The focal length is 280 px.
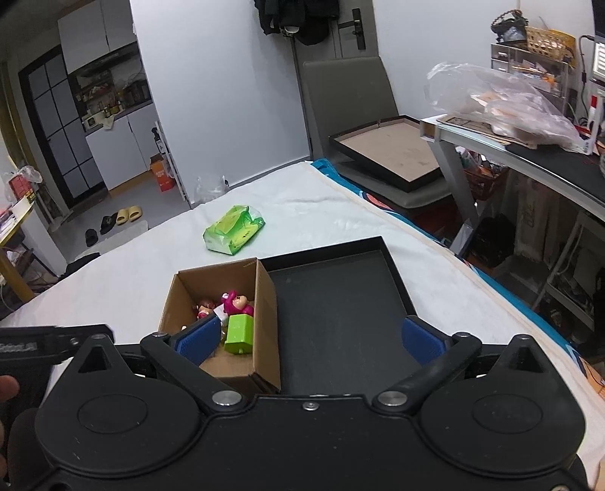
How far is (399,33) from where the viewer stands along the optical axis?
792 mm

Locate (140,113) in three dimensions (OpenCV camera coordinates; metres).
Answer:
(-1.571, -1.244, 2.014)

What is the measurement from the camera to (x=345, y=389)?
342 millimetres

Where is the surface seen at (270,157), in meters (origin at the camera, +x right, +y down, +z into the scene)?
(-0.264, -0.594, 1.763)

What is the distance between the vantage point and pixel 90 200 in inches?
92.84

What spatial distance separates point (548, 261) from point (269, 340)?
2.372 feet

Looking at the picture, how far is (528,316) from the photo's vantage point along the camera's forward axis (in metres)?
0.351

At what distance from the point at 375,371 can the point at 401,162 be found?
2.106 feet

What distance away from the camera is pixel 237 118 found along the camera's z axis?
1.516m

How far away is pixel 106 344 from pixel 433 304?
436 mm

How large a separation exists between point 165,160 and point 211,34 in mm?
1090

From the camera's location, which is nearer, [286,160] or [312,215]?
[312,215]

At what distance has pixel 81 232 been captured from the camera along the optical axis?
185.5 centimetres

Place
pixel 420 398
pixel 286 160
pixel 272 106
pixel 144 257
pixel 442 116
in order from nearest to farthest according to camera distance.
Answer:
pixel 420 398, pixel 442 116, pixel 144 257, pixel 272 106, pixel 286 160

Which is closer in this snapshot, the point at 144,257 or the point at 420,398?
the point at 420,398

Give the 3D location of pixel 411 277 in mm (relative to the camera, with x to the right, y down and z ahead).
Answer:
(174, 49, 464)

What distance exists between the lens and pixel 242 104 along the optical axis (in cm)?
148.5

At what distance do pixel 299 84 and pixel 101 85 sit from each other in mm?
2183

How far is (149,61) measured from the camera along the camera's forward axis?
41.92 inches

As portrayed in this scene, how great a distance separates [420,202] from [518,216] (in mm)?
295

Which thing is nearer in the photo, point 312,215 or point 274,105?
point 312,215

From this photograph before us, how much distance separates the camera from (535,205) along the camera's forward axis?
54.0 centimetres

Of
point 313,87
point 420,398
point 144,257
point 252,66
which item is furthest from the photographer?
point 252,66
